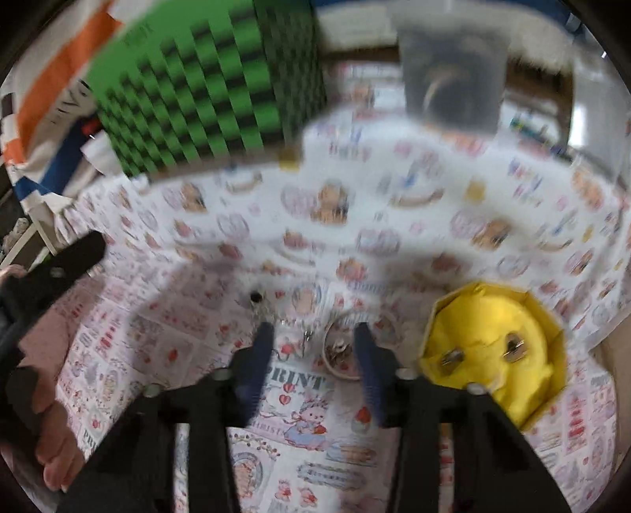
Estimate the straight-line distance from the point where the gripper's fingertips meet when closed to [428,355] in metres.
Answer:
0.081

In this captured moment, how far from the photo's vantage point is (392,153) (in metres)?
0.136

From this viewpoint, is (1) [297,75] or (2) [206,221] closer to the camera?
(1) [297,75]

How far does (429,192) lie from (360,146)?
0.185ft

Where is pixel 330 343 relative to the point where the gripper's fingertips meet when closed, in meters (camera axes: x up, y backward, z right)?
(-0.026, -0.060, 0.012)

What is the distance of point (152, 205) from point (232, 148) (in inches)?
6.19

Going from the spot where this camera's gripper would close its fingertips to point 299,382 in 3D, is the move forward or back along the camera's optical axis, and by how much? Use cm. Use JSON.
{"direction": "forward", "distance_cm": 3.8}

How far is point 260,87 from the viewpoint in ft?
0.338

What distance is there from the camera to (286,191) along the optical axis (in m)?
0.177

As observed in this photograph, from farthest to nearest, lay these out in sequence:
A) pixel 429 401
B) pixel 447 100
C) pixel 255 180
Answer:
pixel 255 180
pixel 447 100
pixel 429 401

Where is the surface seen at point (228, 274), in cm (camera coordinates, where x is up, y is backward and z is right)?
(-1.0, -25.9, -9.5)

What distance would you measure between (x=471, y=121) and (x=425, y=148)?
0.150 ft

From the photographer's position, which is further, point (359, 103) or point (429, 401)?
point (359, 103)

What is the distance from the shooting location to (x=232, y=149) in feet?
0.451

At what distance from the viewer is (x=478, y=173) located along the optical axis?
0.393 feet

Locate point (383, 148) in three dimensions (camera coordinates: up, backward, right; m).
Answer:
(0.074, -0.135, 0.044)

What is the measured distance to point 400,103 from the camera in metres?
0.185

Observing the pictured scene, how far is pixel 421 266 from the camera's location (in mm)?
196

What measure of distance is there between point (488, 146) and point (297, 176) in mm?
135

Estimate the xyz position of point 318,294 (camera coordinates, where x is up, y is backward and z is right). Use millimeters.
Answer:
(-26, -225, 4)

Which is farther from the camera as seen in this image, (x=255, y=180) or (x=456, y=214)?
(x=255, y=180)

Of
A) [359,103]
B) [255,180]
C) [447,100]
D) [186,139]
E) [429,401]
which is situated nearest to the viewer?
[429,401]

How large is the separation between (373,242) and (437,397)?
0.141m

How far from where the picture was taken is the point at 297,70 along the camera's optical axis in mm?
128

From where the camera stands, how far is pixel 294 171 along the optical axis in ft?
0.533

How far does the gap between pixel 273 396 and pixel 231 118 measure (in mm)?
192

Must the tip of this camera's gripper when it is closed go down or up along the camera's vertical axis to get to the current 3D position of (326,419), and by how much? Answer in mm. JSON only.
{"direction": "down", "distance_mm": 70}
